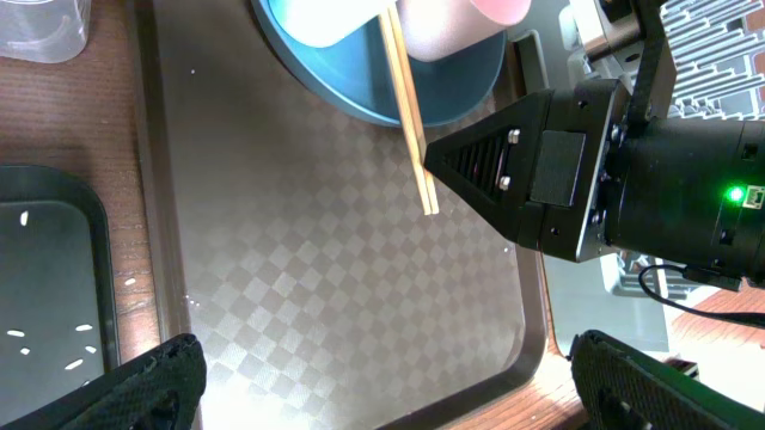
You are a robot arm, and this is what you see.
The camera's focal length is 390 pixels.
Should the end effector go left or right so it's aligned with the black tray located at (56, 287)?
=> left
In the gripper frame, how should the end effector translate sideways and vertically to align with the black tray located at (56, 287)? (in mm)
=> left: 159 millimeters; down: 41 millimeters
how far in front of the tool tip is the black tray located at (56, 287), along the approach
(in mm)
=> ~80 millimeters
